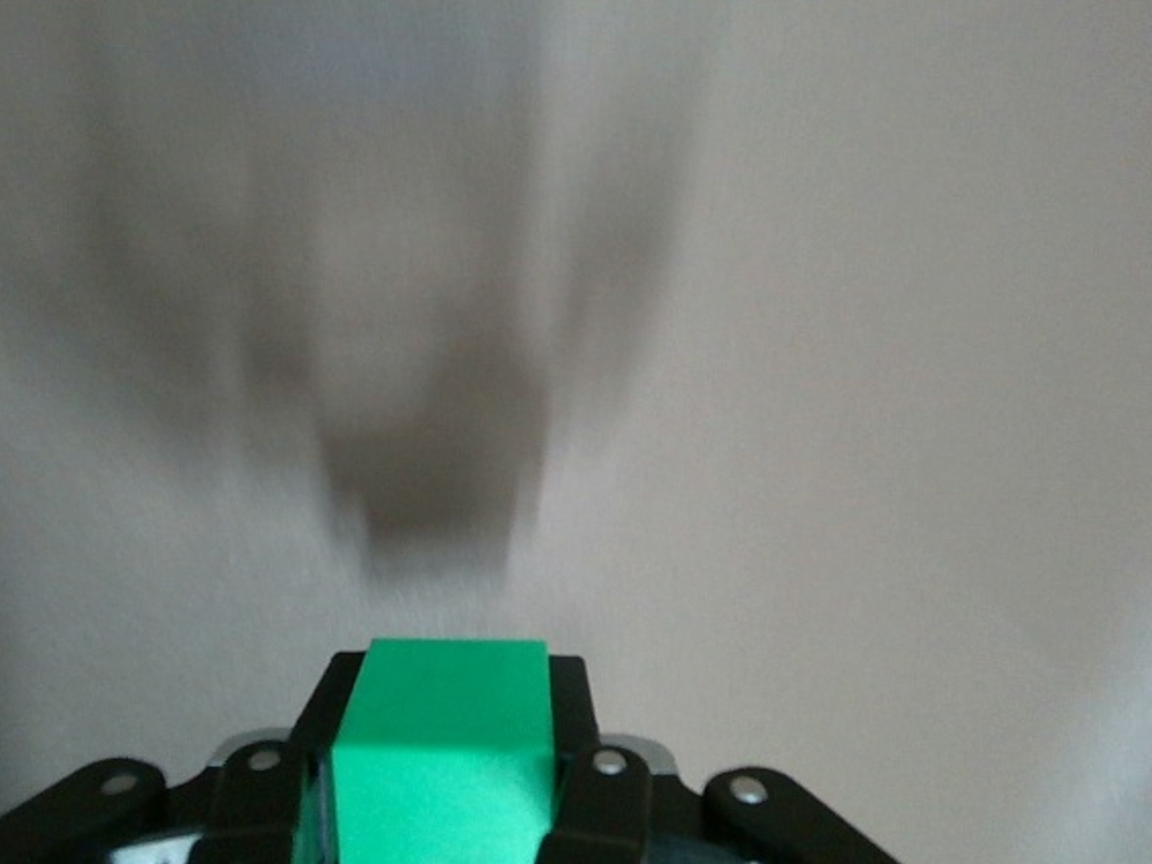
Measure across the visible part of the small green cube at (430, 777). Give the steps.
Actual size ≈ 3.4 cm
Endpoints: (330, 777), (553, 777)
Size in the image = 553 - 330 = 223 px
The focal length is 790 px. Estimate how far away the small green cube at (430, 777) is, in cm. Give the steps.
Distance from the camera = focal length · actual size / size in the image = 790 · 3.4 / 223 = 12.0 cm
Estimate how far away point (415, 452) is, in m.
0.182
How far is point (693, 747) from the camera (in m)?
0.222
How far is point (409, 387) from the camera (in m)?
0.175
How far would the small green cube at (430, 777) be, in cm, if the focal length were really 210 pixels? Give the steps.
Distance from the camera = focal length · actual size / size in the image = 210 · 3.4 / 223 = 3.2 cm
